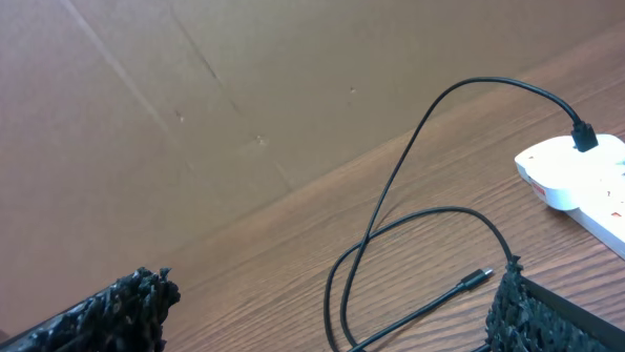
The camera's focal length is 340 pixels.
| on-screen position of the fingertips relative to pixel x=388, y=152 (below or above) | below |
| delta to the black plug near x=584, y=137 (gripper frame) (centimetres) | right: 19.9 / down: 2.1 / forward: 18.3 |
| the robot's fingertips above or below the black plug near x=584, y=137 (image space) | below |
